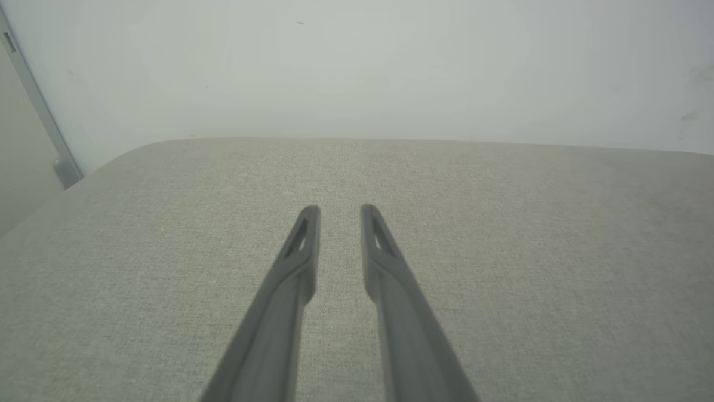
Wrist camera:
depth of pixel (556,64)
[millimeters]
569 millimeters

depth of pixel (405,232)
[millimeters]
279 millimeters

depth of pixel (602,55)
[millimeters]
557 millimeters

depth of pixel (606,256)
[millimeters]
259 millimeters

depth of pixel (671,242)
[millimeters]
277 millimeters

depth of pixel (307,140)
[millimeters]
486 millimeters

